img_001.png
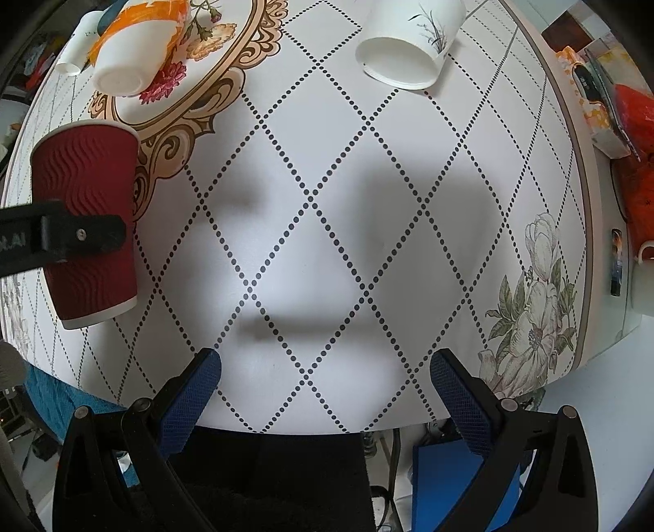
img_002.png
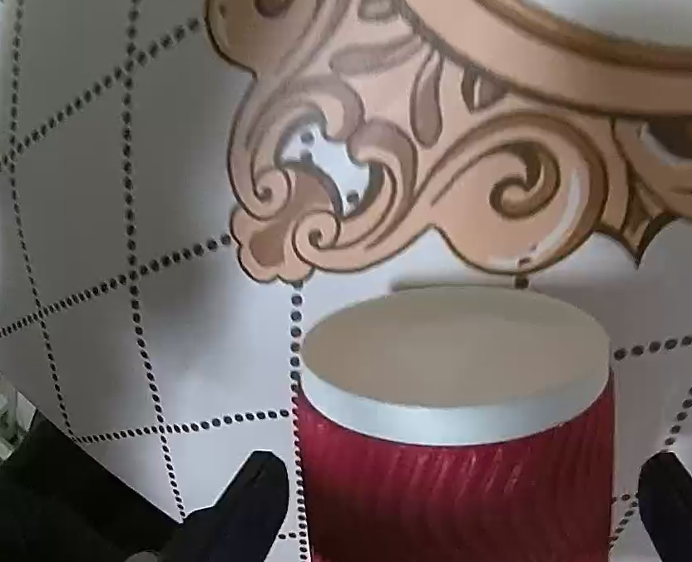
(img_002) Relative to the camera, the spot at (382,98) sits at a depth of 12.3 cm.
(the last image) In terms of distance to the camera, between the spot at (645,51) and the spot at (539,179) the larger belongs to the spot at (539,179).
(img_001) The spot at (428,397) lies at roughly 18.4 cm from the camera.
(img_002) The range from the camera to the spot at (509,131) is 11.6 cm.
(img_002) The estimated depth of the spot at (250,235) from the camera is 15.1 cm.
